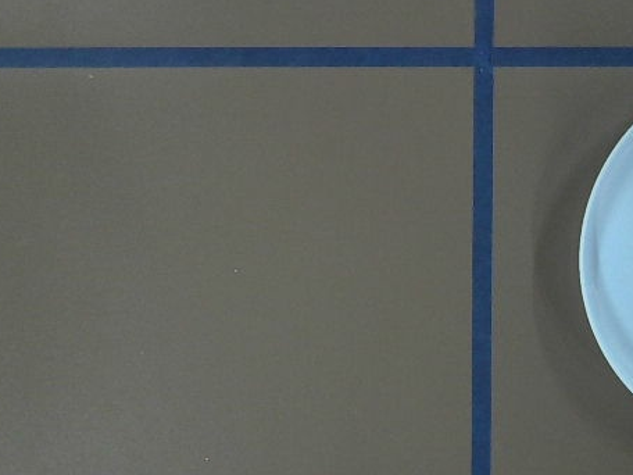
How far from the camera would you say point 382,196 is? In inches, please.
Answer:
13.0
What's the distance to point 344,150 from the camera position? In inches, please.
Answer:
13.0
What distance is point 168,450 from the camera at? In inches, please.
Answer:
13.6
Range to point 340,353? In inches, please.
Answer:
13.2
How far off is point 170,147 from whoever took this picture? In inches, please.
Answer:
13.3
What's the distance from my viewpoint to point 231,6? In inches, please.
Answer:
13.1
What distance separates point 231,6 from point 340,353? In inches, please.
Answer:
7.2
